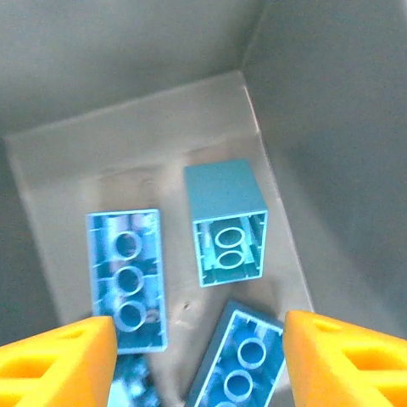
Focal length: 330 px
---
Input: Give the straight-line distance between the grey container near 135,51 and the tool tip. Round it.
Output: 10 cm
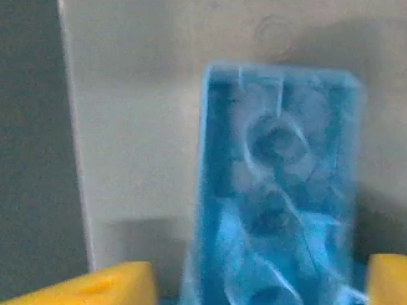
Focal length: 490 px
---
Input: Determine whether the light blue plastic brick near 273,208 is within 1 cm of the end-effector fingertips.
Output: no
